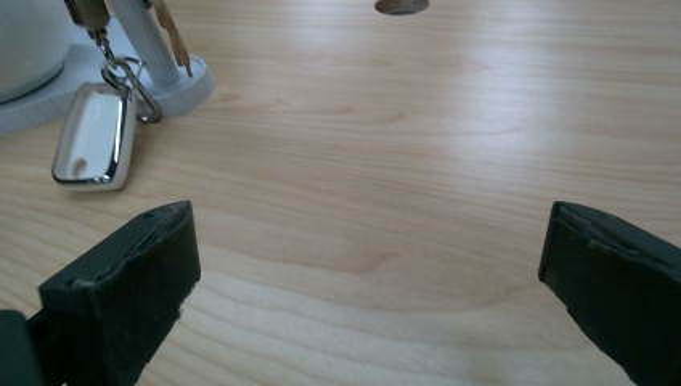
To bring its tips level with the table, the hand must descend 4.4 cm.
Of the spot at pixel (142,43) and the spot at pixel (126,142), the spot at pixel (126,142) is lower.
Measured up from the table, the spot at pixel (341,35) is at 0.0 cm.
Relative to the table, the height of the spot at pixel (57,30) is 4.6 cm.
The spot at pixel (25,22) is 5.9 cm above the table.
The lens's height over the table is 13.4 cm.
